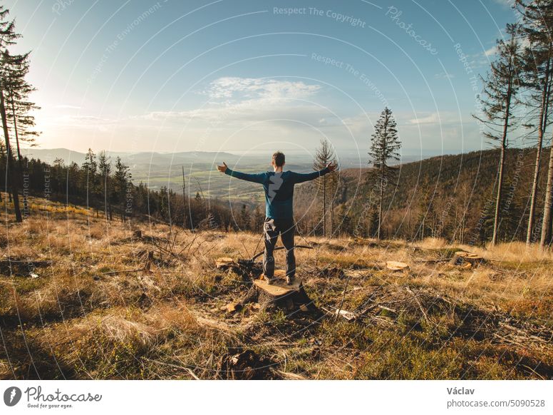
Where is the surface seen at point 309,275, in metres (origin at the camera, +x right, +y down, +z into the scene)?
(1.06, 2.18, 8.16)

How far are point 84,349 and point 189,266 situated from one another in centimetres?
428

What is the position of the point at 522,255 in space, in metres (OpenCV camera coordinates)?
(12.29, 2.40, 12.80)

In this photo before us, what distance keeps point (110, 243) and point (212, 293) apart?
8435 mm

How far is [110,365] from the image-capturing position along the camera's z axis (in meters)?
4.00

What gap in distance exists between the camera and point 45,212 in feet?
101

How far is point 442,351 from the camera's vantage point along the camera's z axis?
444cm

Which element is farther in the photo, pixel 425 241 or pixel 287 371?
pixel 425 241

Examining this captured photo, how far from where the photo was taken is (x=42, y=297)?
599 centimetres

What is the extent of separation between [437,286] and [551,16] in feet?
45.5

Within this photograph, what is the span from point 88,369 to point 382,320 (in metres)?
5.36

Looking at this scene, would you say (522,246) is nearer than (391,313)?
No

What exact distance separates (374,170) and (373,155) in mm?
2532

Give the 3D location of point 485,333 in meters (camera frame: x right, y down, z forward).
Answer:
(4.12, 2.48, 5.05)

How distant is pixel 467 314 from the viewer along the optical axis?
5523 mm

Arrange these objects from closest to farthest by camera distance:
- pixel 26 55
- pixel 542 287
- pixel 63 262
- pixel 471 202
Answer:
pixel 542 287, pixel 63 262, pixel 26 55, pixel 471 202

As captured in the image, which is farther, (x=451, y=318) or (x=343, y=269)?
(x=343, y=269)

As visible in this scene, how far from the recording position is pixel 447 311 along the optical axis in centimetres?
567

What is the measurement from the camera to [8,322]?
500 centimetres

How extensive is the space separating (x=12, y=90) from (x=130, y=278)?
74.1ft

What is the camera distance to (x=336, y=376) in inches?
158

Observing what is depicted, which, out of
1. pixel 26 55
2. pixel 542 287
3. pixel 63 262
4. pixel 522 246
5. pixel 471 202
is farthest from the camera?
pixel 471 202

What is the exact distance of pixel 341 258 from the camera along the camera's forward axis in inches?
404
